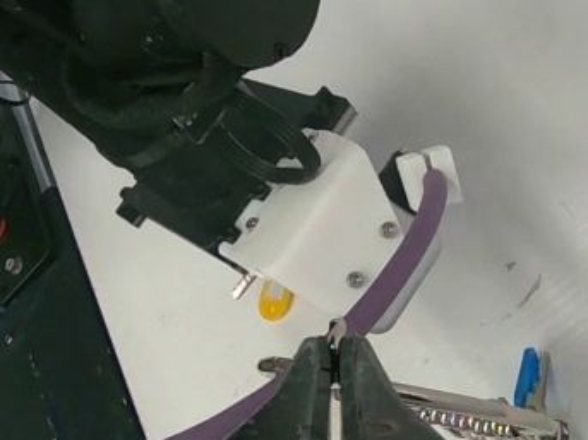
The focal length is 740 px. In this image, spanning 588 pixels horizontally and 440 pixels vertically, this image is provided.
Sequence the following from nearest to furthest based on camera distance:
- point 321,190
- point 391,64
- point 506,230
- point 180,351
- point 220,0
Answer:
point 220,0 < point 321,190 < point 506,230 < point 391,64 < point 180,351

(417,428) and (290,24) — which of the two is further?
(290,24)

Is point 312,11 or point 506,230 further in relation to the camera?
point 506,230

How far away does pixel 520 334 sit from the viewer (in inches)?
12.75

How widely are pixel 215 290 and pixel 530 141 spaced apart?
20.3 cm

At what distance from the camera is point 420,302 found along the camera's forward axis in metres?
0.36

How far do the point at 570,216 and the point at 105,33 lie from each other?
0.711 ft

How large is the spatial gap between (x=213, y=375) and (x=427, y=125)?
185 millimetres

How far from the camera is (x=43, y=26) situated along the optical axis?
8.73 inches

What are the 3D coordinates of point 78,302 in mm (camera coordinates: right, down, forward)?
(-149, 58, 523)

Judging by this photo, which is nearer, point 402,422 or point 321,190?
point 402,422

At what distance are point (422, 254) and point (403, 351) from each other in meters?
0.14

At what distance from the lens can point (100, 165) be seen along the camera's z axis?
558 millimetres

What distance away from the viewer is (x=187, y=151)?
26.7 centimetres

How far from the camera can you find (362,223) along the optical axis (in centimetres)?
23.4

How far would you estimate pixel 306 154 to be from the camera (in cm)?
25.2

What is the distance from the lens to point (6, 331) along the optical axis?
563mm

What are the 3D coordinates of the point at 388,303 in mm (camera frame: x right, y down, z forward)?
(28, 25, 218)

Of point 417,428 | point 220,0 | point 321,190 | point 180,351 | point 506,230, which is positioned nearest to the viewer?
point 417,428

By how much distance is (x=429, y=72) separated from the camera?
0.40m

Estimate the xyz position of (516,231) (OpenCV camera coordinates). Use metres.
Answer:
(0.105, 0.006, 0.342)

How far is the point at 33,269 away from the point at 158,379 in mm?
165

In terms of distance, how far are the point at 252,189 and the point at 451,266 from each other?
4.98 inches
